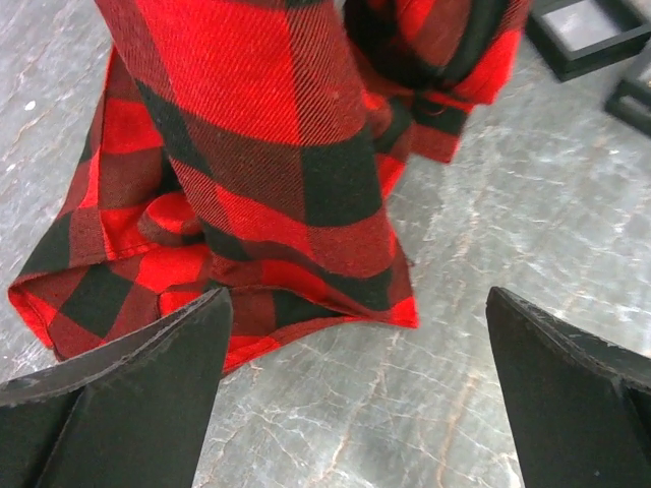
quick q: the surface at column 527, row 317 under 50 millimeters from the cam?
no

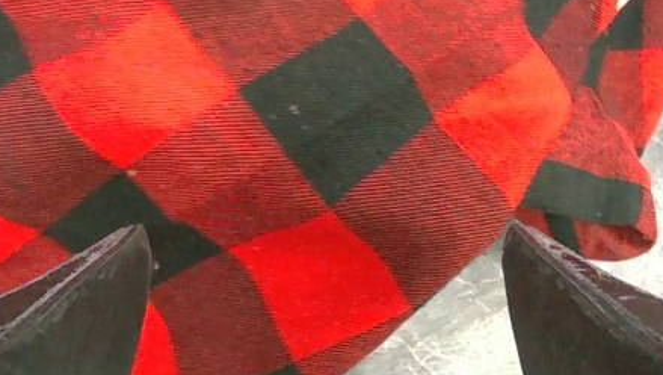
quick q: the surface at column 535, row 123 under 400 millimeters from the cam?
yes

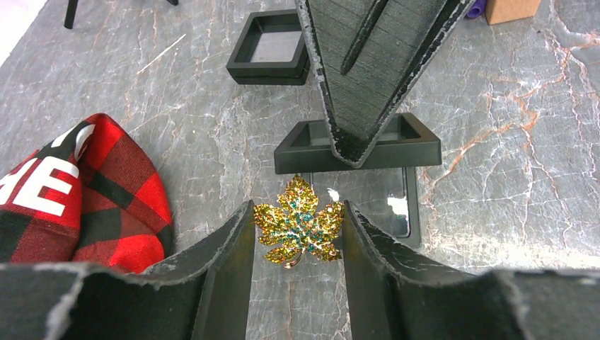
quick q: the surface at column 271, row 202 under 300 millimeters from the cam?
yes

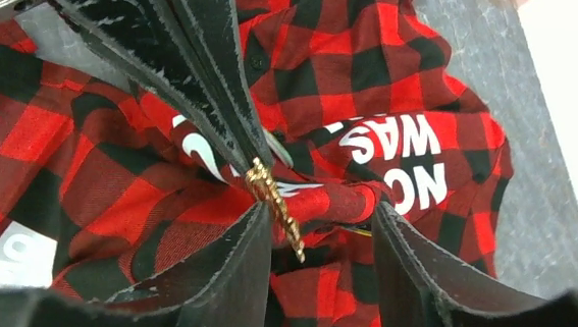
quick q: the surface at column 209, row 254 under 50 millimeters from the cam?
no

